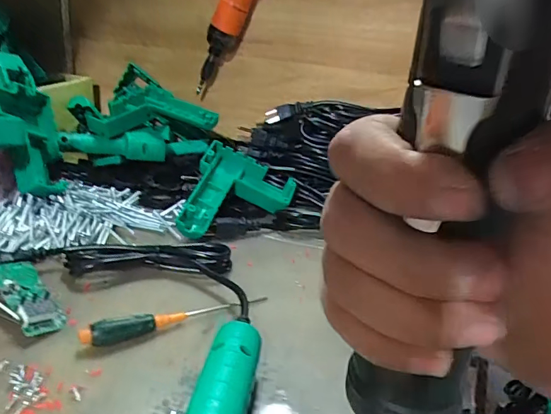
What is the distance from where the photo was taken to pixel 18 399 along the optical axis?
281 mm

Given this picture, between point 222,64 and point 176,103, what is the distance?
9.6 cm

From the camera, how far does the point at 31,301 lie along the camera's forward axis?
34.3 centimetres

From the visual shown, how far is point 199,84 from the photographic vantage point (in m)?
0.702

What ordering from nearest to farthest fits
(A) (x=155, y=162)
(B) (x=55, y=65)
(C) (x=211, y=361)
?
(C) (x=211, y=361) < (A) (x=155, y=162) < (B) (x=55, y=65)

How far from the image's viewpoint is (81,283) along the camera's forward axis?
0.406 metres

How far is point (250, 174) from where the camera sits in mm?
580

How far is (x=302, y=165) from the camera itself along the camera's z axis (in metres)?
0.610

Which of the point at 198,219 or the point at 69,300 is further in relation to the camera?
the point at 198,219

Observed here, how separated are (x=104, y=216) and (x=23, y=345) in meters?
0.201

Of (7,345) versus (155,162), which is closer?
(7,345)

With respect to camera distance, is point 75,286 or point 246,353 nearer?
point 246,353

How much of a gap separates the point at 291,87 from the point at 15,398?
0.514 meters

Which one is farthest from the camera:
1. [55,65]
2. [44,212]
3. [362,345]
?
[55,65]

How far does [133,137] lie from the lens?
60.6 cm

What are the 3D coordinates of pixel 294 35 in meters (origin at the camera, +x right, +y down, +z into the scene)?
(0.027, -0.240, 0.635)

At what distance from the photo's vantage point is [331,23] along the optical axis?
0.638 meters

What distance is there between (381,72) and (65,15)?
488 mm

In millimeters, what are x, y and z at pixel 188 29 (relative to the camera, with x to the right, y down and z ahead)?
(-130, -263, 673)

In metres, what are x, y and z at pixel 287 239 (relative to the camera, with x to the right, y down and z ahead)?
(0.014, 0.037, 0.511)

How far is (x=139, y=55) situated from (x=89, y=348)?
0.552 m

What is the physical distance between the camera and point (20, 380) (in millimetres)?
294

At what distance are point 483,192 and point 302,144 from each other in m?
0.510
